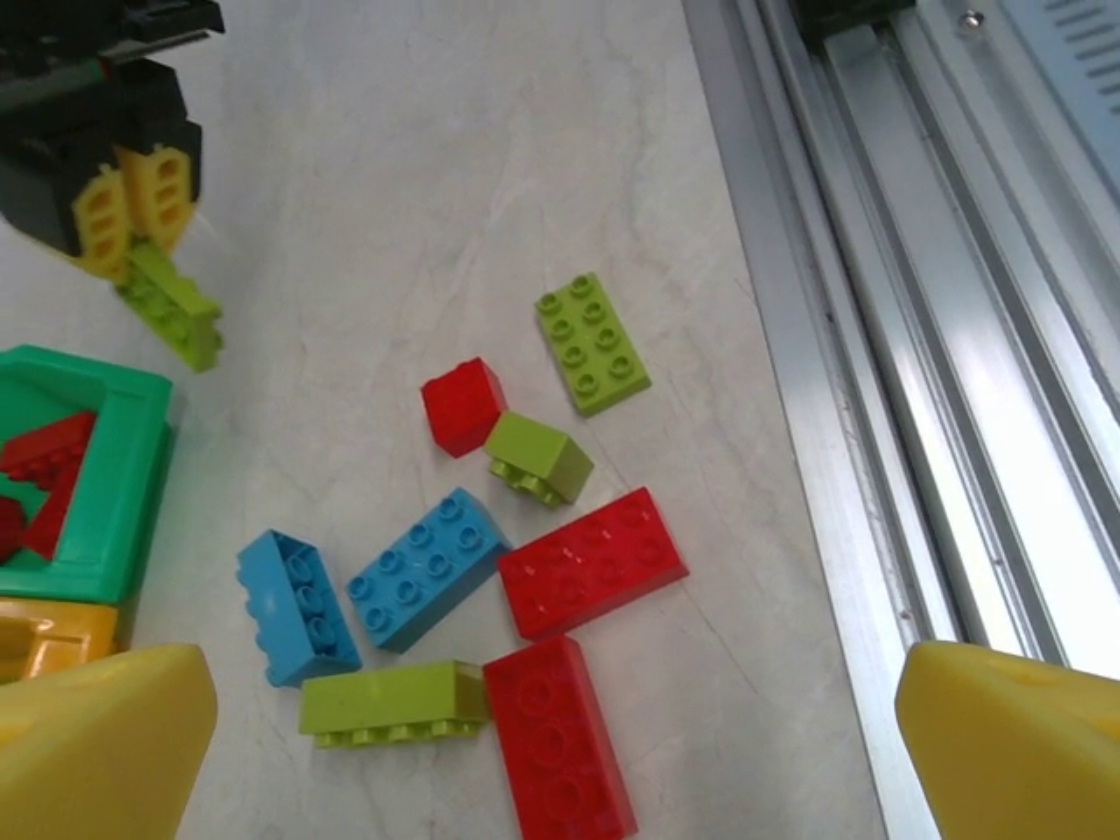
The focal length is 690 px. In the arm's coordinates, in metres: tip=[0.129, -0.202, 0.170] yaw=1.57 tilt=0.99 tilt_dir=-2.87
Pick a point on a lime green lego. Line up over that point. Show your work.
Lime green lego: pixel (597, 357)
Where the gripper would land: (736, 736)
Gap right in the picture ≈ -0.037 m
Gap up in the picture ≈ 0.149 m
Picture right, in the arm's axes = (cos(yaw), sin(yaw)) = (cos(1.57), sin(1.57)) = (0.001, 1.000)
Picture up, in the arm's axes = (-sin(yaw), cos(yaw)) = (-1.000, 0.001)
Move = gap right × picture right + gap up × picture up = -0.037 × (0.001, 1.000) + 0.149 × (-1.000, 0.001) = (-0.149, -0.037) m
Goal = tip + move = (0.129, -0.202) + (-0.149, -0.037) = (-0.020, -0.239) m
Distance to move = √((-0.149)² + (-0.037)²) = 0.154 m
Lined up to begin with (within 0.02 m)? 0.154 ≥ 0.02, so no
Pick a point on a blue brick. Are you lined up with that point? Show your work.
Blue brick: pixel (305, 639)
Where the gripper would land: (736, 736)
Gap right in the picture ≈ -0.153 m
Gap up in the picture ≈ 0.036 m
Picture right, in the arm's axes = (cos(yaw), sin(yaw)) = (cos(1.57), sin(1.57)) = (0.001, 1.000)
Picture up, in the arm's axes = (-sin(yaw), cos(yaw)) = (-1.000, 0.001)
Move = gap right × picture right + gap up × picture up = -0.153 × (0.001, 1.000) + 0.036 × (-1.000, 0.001) = (-0.036, -0.153) m
Goal = tip + move = (0.129, -0.202) + (-0.036, -0.153) = (0.093, -0.355) m
Distance to move = √((-0.036)² + (-0.153)²) = 0.157 m
Lined up (within 0.02 m)? 0.157 ≥ 0.02, so no
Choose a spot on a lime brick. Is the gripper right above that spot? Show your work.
Lime brick: pixel (538, 459)
Where the gripper would land: (736, 736)
Gap right in the picture ≈ -0.056 m
Gap up in the picture ≈ 0.096 m
Picture right, in the arm's axes = (cos(yaw), sin(yaw)) = (cos(1.57), sin(1.57)) = (0.001, 1.000)
Picture up, in the arm's axes = (-sin(yaw), cos(yaw)) = (-1.000, 0.001)
Move = gap right × picture right + gap up × picture up = -0.056 × (0.001, 1.000) + 0.096 × (-1.000, 0.001) = (-0.096, -0.056) m
Goal = tip + move = (0.129, -0.202) + (-0.096, -0.056) = (0.033, -0.258) m
Distance to move = √((-0.096)² + (-0.056)²) = 0.111 m
Lined up (within 0.02 m)? 0.111 ≥ 0.02, so no
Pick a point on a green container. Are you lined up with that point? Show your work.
Green container: pixel (48, 385)
Where the gripper would land: (736, 736)
Gap right in the picture ≈ -0.319 m
Gap up in the picture ≈ 0.170 m
Picture right, in the arm's axes = (cos(yaw), sin(yaw)) = (cos(1.57), sin(1.57)) = (0.001, 1.000)
Picture up, in the arm's axes = (-sin(yaw), cos(yaw)) = (-1.000, 0.001)
Move = gap right × picture right + gap up × picture up = -0.319 × (0.001, 1.000) + 0.170 × (-1.000, 0.001) = (-0.170, -0.319) m
Goal = tip + move = (0.129, -0.202) + (-0.170, -0.319) = (-0.041, -0.521) m
Distance to move = √((-0.170)² + (-0.319)²) = 0.361 m
Lined up (within 0.02 m)? 0.361 ≥ 0.02, so no
